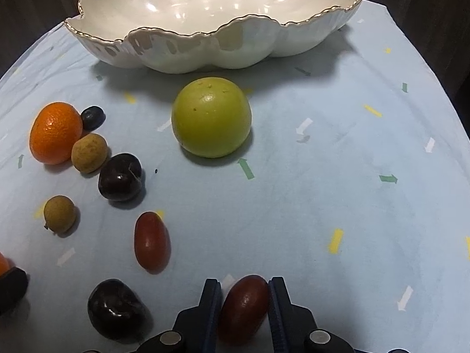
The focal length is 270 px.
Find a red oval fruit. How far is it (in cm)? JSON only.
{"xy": [245, 306], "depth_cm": 10.8}
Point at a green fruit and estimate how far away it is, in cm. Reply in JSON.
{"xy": [211, 114], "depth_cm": 13.4}
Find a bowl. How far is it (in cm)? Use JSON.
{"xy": [235, 10], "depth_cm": 25.3}
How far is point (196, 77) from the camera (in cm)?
20.1
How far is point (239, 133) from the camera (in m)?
0.147
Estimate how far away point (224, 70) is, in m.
0.201
